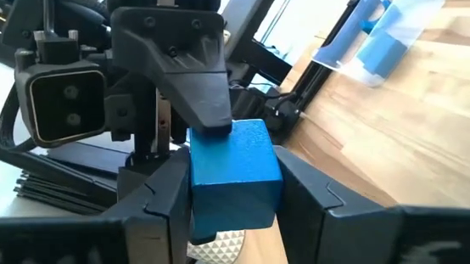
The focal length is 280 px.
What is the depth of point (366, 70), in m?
0.483
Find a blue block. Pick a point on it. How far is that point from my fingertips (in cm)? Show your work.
Where the fingertips would meet: pixel (230, 159), depth ≈ 10.9 cm
Blue block: pixel (234, 171), depth ≈ 8.8 cm
Ahead = object depth - fingertip depth = 8.8 - 10.9 = -2.1 cm
Right of the fingertips ≈ -0.1 cm
Down from the fingertips ≈ 0.0 cm
Total distance = sqrt(ahead^2 + right^2 + down^2) = sqrt((-2.1)^2 + (-0.1)^2 + 0.0^2) = 2.1 cm
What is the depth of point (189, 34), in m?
0.143
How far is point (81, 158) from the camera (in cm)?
304.2
